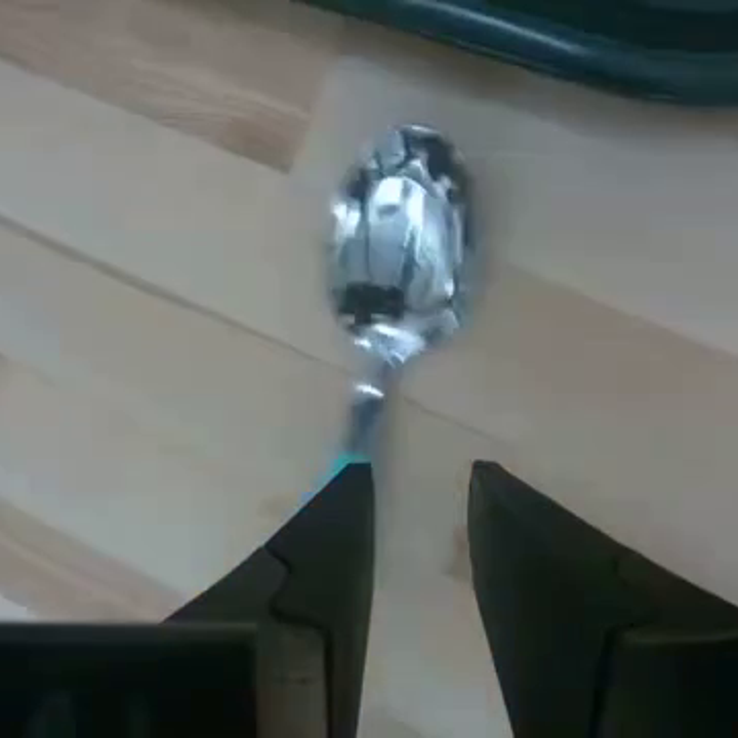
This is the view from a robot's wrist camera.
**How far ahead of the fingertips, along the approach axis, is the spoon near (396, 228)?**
2.8 inches

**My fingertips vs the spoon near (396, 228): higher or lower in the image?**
lower

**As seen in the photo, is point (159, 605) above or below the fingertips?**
below

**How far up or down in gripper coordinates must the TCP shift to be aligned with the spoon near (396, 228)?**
1.2 inches up

